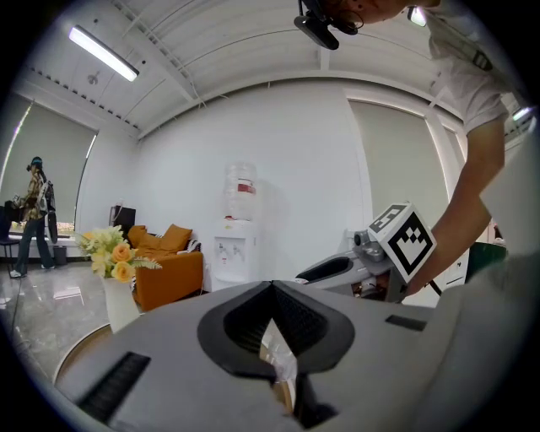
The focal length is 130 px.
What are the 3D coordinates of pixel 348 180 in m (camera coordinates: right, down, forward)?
(0.709, -0.313, 1.026)

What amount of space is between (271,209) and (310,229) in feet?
1.27

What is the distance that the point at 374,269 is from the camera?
12.2 centimetres

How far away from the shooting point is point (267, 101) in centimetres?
133.7

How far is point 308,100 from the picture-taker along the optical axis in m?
1.21

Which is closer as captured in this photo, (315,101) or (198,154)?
(315,101)

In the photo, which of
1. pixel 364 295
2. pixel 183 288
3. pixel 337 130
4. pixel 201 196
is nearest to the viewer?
pixel 364 295

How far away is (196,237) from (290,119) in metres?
1.71

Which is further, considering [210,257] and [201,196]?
[201,196]

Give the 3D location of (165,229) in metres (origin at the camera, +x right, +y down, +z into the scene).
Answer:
(-1.424, 0.196, 1.450)

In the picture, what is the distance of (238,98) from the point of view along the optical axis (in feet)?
4.81

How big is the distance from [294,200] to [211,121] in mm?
1694

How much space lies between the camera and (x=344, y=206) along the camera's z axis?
1.01 meters

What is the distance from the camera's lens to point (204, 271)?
4.065 ft

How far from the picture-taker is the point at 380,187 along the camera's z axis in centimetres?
105.1

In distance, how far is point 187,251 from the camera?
3.809 feet

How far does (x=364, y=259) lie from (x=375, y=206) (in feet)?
4.18
